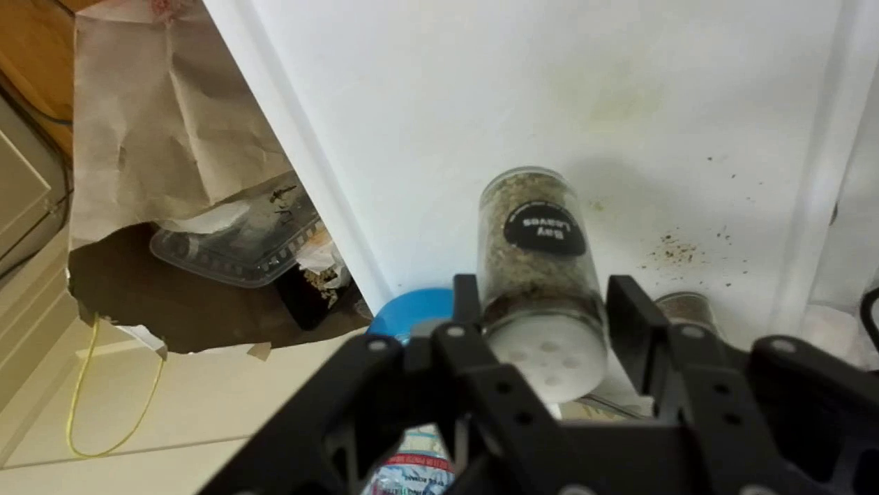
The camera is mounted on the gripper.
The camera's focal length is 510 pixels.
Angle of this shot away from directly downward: 41 deg
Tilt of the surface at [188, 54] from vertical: 11 deg
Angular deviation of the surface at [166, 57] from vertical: 18 deg
